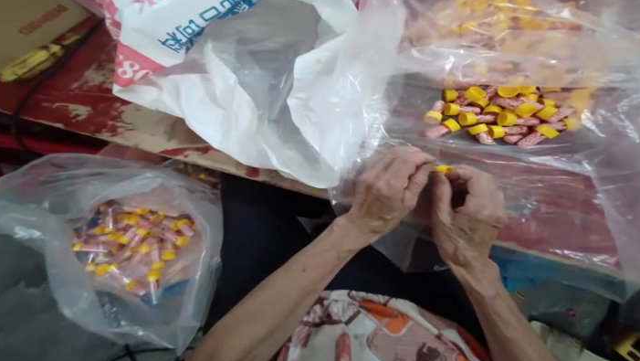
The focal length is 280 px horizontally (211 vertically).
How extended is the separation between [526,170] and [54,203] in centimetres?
72.7

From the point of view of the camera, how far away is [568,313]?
905 millimetres

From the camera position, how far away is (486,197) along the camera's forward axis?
0.311 metres

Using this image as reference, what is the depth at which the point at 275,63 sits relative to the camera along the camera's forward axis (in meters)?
0.452

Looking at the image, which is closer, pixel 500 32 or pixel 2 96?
pixel 500 32

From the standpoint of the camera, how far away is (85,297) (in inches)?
18.32

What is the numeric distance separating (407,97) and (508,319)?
0.335m

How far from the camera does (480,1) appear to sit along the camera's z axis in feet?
1.225

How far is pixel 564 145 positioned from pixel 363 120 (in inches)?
9.60

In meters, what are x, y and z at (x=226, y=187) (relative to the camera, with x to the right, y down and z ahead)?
(-0.168, 0.012, 0.530)

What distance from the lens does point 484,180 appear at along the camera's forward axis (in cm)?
31.5

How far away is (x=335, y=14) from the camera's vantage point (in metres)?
0.319

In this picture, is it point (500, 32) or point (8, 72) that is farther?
point (8, 72)

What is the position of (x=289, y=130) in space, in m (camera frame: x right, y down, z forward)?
(-0.047, -0.100, 0.424)

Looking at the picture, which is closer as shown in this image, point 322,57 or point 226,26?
point 322,57

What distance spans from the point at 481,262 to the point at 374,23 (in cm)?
41.0

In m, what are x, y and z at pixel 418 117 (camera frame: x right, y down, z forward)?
(0.144, -0.120, 0.399)

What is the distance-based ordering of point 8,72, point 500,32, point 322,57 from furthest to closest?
point 8,72 > point 500,32 > point 322,57

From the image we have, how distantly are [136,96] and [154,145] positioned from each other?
0.429 ft

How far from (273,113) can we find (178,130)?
0.192 meters

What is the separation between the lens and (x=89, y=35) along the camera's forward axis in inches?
23.19

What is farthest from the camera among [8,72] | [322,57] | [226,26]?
[8,72]

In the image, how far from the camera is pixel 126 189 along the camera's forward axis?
487mm
